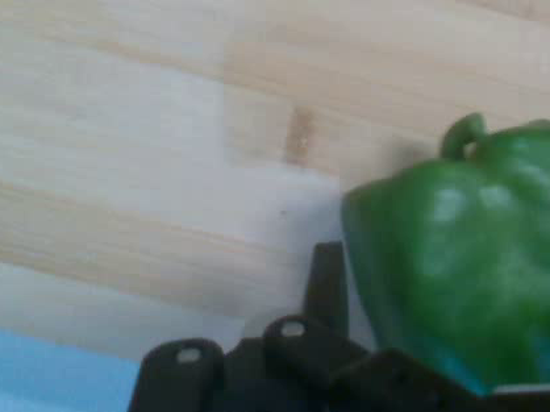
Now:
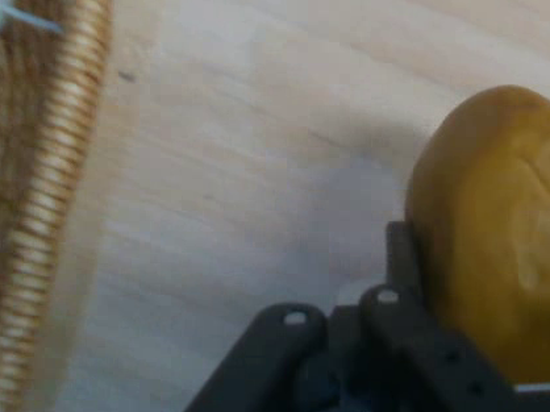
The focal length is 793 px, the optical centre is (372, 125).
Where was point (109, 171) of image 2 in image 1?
out of view
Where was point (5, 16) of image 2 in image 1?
out of view
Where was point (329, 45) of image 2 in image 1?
out of view
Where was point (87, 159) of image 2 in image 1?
out of view
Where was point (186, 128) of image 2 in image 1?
out of view
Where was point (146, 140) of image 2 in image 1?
out of view
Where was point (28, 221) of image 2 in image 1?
out of view
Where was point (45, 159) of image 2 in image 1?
out of view
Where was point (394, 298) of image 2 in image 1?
on the gripper
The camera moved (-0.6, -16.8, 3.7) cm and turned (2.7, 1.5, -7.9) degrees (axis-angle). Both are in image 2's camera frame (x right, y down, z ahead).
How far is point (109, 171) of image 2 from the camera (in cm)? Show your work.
Same point in image 1: out of view, so can't triangulate
Depth ≈ 24.9 cm
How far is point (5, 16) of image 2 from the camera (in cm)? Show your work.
Same point in image 1: out of view, so can't triangulate
Depth ≈ 22.5 cm
